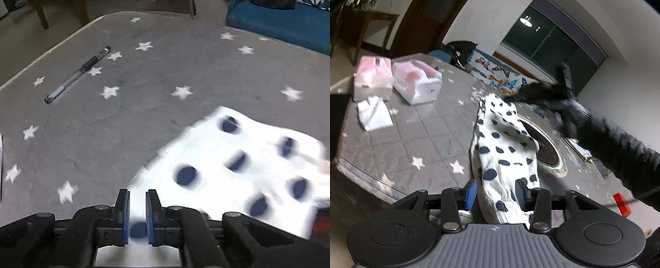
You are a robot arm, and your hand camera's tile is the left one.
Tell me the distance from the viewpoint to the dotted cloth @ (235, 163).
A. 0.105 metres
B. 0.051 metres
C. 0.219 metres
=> C
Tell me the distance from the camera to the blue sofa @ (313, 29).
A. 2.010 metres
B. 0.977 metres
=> B
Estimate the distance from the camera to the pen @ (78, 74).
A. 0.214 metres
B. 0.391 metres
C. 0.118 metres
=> B
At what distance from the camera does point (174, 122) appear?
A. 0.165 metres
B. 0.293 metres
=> B
